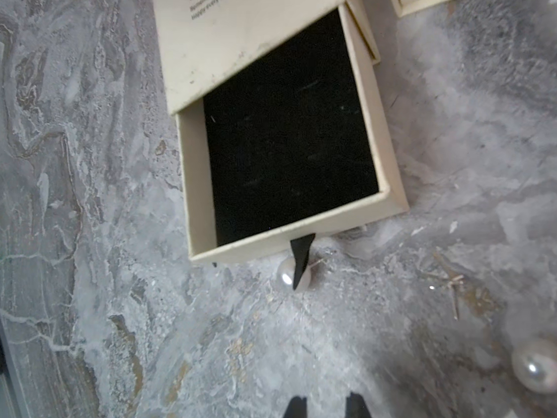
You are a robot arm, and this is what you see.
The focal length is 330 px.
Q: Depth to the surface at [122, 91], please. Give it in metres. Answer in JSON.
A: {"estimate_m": 0.226}
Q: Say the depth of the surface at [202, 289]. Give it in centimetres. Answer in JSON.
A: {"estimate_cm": 16.6}
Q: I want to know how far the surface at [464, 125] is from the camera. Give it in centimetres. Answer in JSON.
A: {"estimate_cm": 10.9}
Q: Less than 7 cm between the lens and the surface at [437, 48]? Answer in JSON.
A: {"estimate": false}
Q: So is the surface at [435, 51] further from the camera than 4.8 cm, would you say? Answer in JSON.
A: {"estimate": true}
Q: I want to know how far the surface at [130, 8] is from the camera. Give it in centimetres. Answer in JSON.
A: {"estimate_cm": 23.4}
